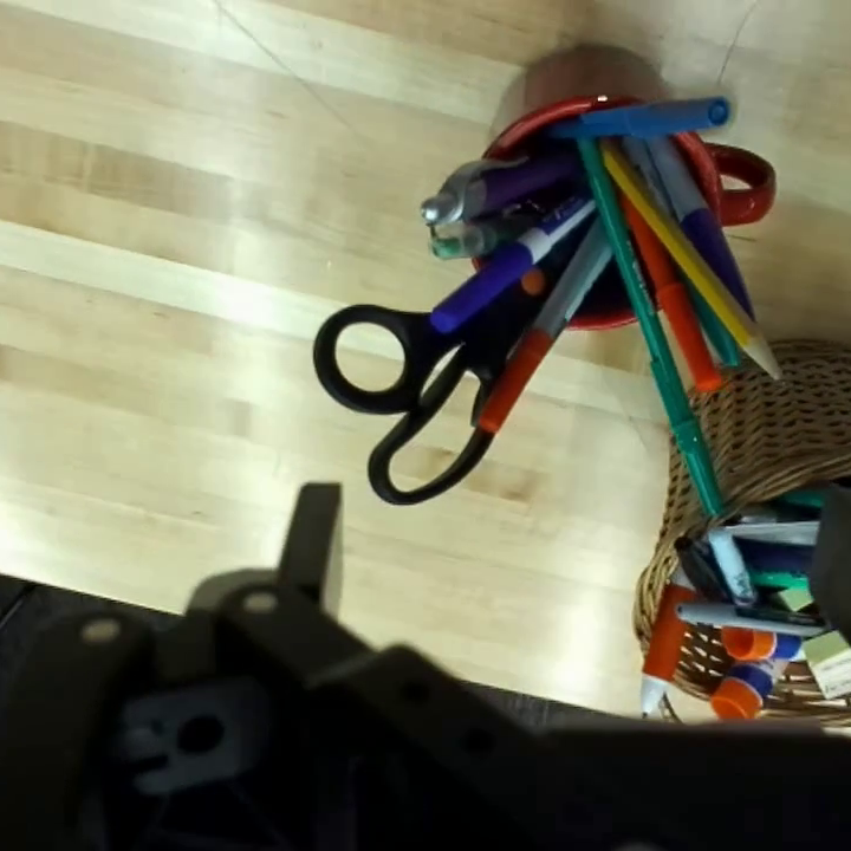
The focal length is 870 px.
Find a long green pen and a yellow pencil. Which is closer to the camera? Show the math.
Long green pen: pixel (662, 362), depth ≈ 32.2 cm
Yellow pencil: pixel (735, 320), depth ≈ 28.0 cm
Comparison: 28.0 < 32.2
Answer: yellow pencil
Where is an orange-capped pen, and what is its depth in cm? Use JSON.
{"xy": [673, 299], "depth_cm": 30.0}
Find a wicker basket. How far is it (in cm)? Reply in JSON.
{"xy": [819, 427], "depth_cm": 35.1}
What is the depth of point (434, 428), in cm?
48.0
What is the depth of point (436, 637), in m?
0.596
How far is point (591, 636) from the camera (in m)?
0.579
